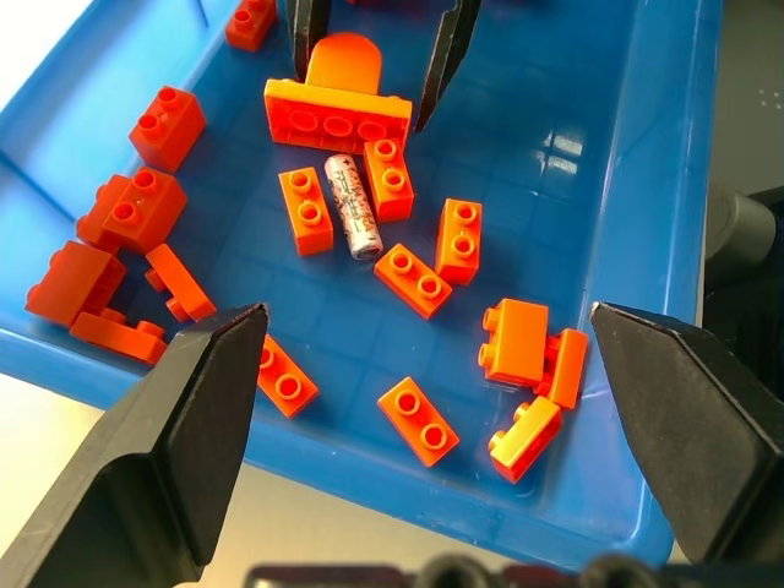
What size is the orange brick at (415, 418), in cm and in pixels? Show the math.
Real size ≈ 2.8 cm
Endpoints: (392, 389), (444, 455)
Apparent size = √((444 − 392)² + (455 − 389)²) = 84 px
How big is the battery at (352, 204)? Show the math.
Real size ≈ 4.6 cm
Endpoints: (337, 154), (369, 258)
Apparent size = √((369 − 337)² + (258 − 154)²) = 109 px
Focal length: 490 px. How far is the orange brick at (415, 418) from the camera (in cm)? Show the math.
Distance = focal length × real size / apparent size = 490 × 2.8 / 84 = 16.3 cm
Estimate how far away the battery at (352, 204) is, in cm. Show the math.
Distance = focal length × real size / apparent size = 490 × 4.6 / 109 = 20.7 cm
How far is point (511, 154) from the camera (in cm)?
22.6
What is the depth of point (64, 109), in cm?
16.3
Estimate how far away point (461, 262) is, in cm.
18.3
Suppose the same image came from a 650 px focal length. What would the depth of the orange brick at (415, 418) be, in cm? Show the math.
Distance = focal length × real size / apparent size = 650 × 2.8 / 84 = 21.7 cm
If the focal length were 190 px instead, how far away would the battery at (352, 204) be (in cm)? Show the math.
Distance = focal length × real size / apparent size = 190 × 4.6 / 109 = 8.0 cm
